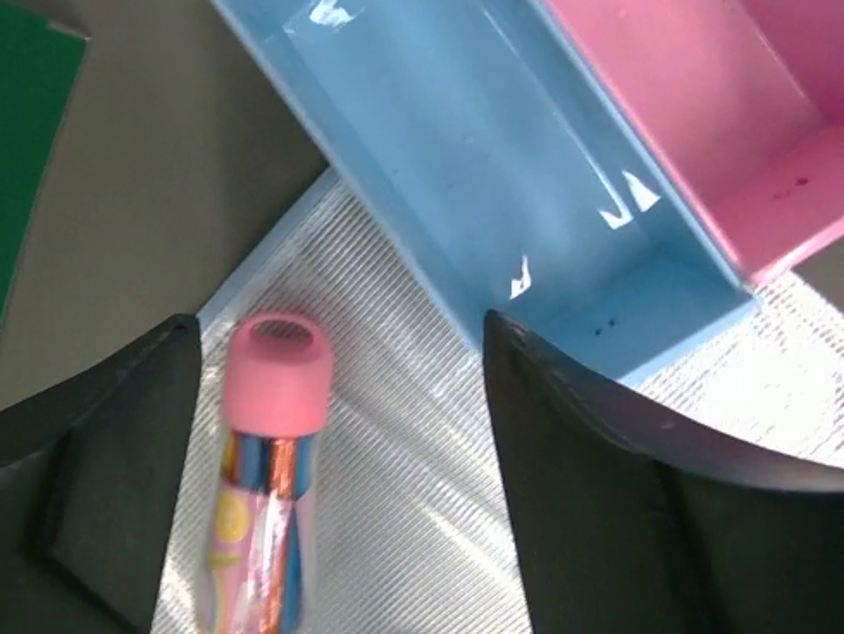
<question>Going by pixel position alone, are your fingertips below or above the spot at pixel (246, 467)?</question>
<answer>above</answer>
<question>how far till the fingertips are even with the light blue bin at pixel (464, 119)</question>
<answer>~12.3 cm</answer>
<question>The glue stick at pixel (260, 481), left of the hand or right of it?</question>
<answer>left</answer>
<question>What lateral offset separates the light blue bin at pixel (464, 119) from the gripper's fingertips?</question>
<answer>4.8 cm right</answer>
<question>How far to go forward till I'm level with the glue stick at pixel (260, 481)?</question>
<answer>~1.1 cm</answer>
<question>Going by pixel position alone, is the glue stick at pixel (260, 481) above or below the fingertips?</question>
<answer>below</answer>
